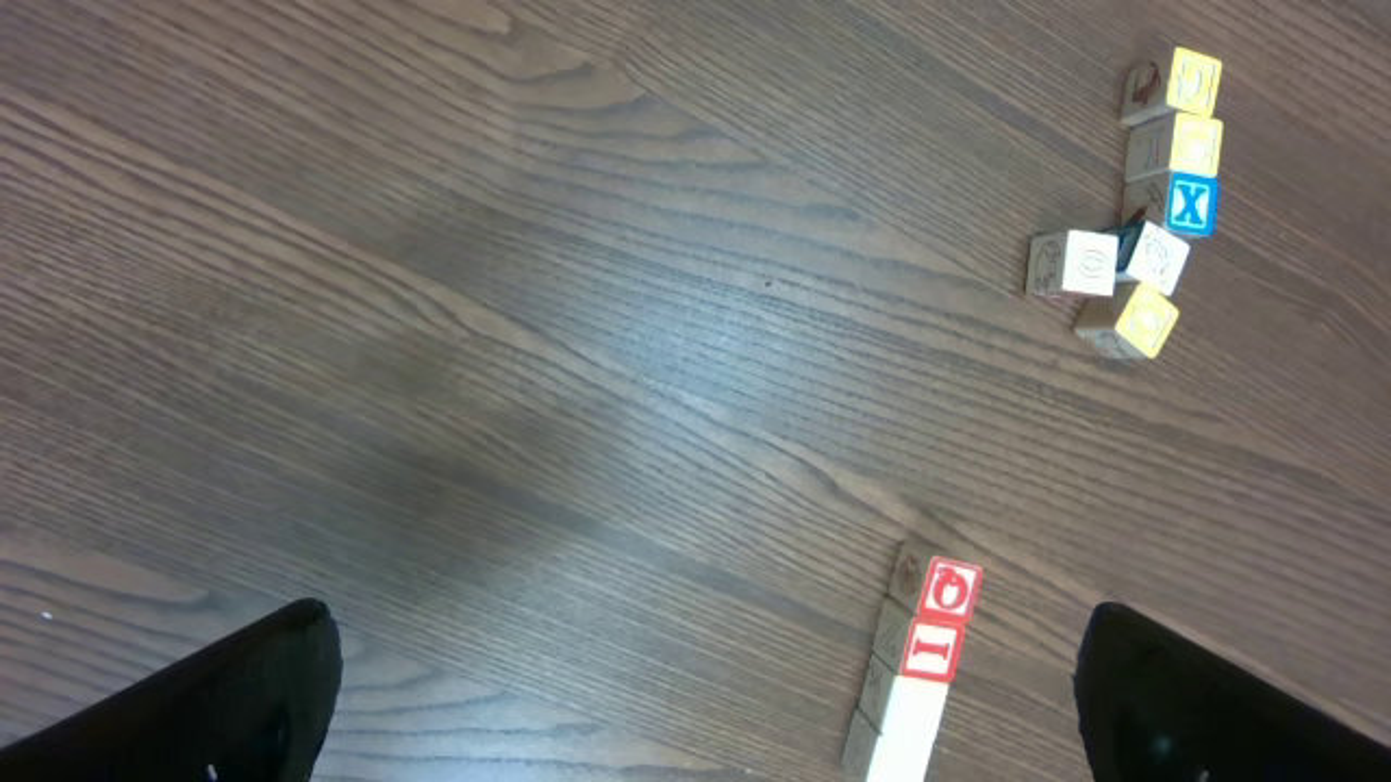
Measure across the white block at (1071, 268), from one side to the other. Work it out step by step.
Physical span ~ 3.1 cm
Opposite edges: (1071, 293), (1073, 230)
Span in pixels = sqrt((1073 - 1071)**2 + (293 - 230)**2) = 63 px
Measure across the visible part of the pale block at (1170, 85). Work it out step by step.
Physical span ~ 2.9 cm
Opposite edges: (1166, 53), (1173, 109)
Span in pixels = sqrt((1173 - 1166)**2 + (109 - 53)**2) = 56 px
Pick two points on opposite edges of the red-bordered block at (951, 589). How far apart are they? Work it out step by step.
Physical span ~ 3.0 cm
Opposite edges: (942, 621), (959, 562)
Span in pixels = sqrt((959 - 942)**2 + (621 - 562)**2) = 61 px
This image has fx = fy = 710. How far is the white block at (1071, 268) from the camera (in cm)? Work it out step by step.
Depth = focal length * physical span / span in pixels = 710 * 3.1 / 63 = 34.9 cm
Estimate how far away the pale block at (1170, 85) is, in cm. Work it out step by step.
Depth = focal length * physical span / span in pixels = 710 * 2.9 / 56 = 36.8 cm
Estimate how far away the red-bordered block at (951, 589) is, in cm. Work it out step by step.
Depth = focal length * physical span / span in pixels = 710 * 3.0 / 61 = 34.9 cm
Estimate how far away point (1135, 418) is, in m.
0.400
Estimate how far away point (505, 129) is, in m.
0.317
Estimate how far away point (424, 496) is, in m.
0.318
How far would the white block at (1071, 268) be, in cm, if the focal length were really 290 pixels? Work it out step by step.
Depth = focal length * physical span / span in pixels = 290 * 3.1 / 63 = 14.3 cm
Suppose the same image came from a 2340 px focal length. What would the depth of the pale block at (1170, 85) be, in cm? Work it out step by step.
Depth = focal length * physical span / span in pixels = 2340 * 2.9 / 56 = 121.2 cm
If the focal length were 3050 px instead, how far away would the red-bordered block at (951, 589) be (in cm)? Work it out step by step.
Depth = focal length * physical span / span in pixels = 3050 * 3.0 / 61 = 150.0 cm
